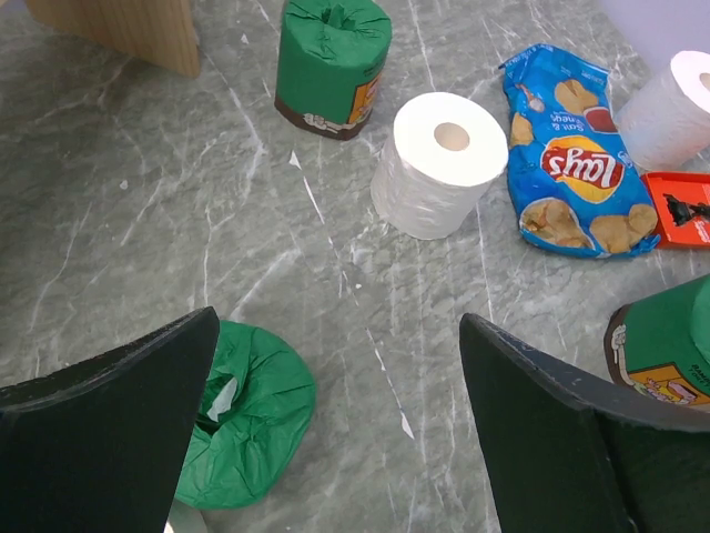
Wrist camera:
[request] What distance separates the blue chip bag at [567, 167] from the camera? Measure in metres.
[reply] 0.517
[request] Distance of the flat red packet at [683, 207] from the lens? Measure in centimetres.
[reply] 54.0
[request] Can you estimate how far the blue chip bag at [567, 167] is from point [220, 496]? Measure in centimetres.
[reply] 49.7
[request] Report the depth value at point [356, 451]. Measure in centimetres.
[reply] 37.4
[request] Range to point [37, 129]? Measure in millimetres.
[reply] 446
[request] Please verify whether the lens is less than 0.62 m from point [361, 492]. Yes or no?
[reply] Yes.
